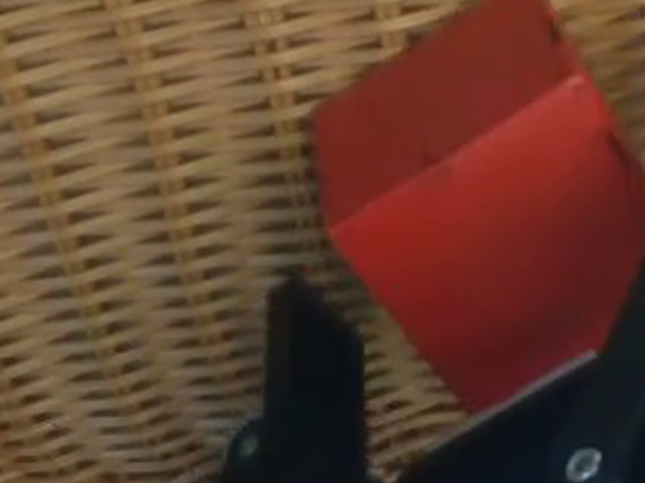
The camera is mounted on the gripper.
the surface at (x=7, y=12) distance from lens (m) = 0.266
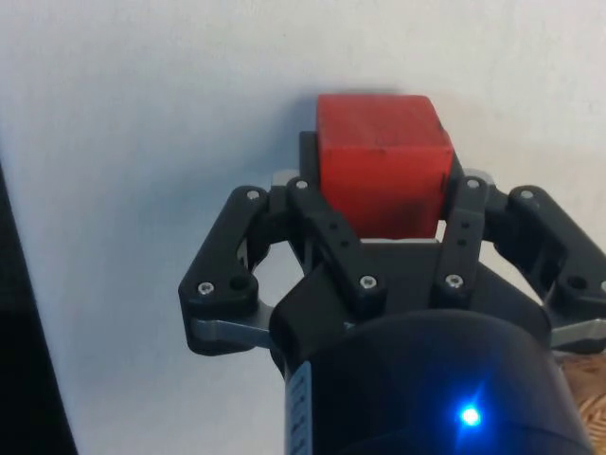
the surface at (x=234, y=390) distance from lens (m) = 0.390
